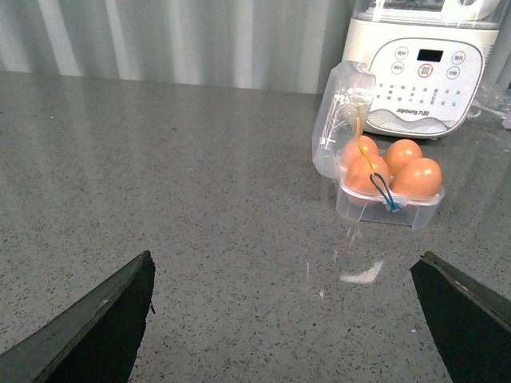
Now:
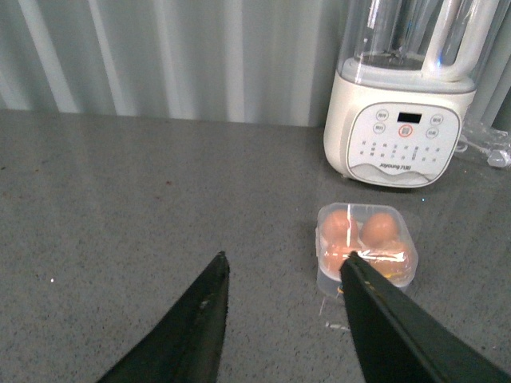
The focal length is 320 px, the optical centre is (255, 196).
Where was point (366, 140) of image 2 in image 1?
[383, 82]
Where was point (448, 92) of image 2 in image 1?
[471, 27]
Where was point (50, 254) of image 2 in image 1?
[47, 179]
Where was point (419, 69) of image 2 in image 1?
[439, 10]
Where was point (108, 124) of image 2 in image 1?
[111, 85]
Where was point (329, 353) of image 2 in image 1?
[355, 267]
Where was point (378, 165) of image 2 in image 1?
[395, 110]
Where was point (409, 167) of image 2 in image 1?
[427, 113]
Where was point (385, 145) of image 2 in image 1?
[403, 87]
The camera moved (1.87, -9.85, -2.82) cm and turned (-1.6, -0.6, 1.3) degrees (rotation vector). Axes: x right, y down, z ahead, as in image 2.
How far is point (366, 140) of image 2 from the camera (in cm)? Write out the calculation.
Same point in image 1: (383, 82)
Lens distortion: small
Corrected for the turn = (383, 82) rotated by (1.6, 0.6, -1.3) degrees = (386, 68)
Disparity in y = 68 - 140 = -72 px
Pixels from centre = 68 - 196 = -128 px
Depth = (focal length × move down - pixels from centre × move ahead) / disparity = (320 × (-9.85) - (-128) × (-2.82)) / (-72) = (-3152 - 360.96) / (-72) = -3512.96 / (-72) = 48.8 cm
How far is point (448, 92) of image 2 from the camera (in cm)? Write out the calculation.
Same point in image 1: (471, 27)
Lens distortion: small
Corrected for the turn = (471, 27) rotated by (1.6, 0.6, -1.3) degrees = (475, 9)
Disparity in y = 9 - 92 = -83 px
Pixels from centre = 9 - 196 = -187 px
Depth = (focal length × move down - pixels from centre × move ahead) / disparity = (320 × (-9.85) - (-187) × (-2.82)) / (-83) = (-3152 - 527.34) / (-83) = -3679.34 / (-83) = 44.3 cm
